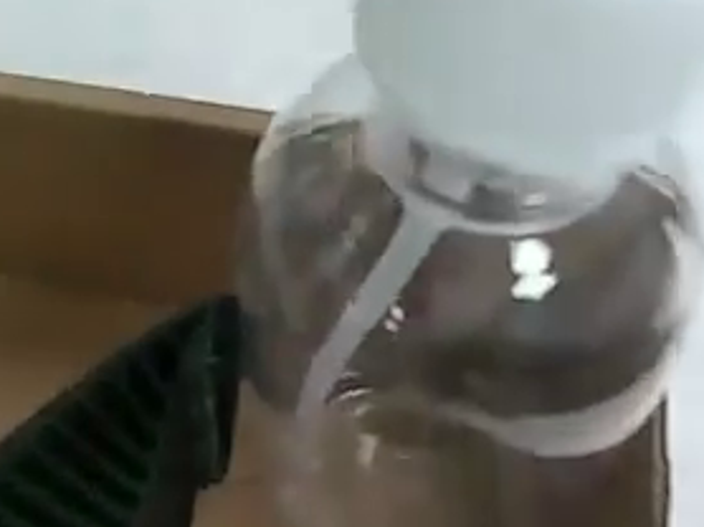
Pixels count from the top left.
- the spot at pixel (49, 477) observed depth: 4.1 inches
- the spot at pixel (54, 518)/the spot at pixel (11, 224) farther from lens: the spot at pixel (11, 224)
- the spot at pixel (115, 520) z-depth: 4.0 inches
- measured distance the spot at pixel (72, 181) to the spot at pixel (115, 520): 3.1 inches
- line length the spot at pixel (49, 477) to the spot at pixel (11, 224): 3.4 inches
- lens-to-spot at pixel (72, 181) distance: 6.7 inches
